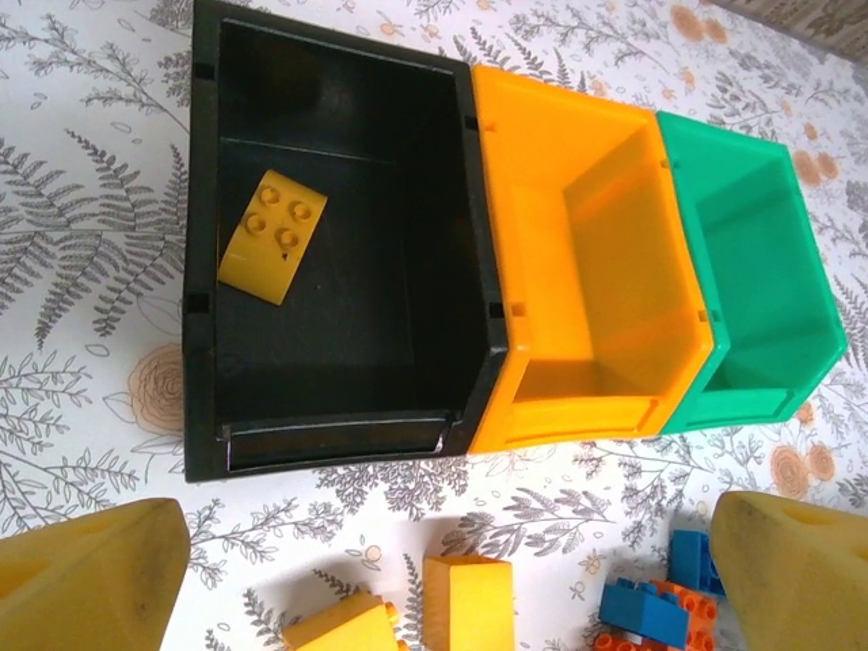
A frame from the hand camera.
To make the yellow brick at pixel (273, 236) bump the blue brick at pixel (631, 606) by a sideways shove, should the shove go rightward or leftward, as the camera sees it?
Rightward
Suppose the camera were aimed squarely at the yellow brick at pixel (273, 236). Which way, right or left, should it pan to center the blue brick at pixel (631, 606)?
Right
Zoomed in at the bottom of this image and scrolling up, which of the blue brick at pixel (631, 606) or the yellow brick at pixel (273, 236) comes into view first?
The blue brick
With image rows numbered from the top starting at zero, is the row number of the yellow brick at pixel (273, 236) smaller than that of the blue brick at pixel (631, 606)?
Yes
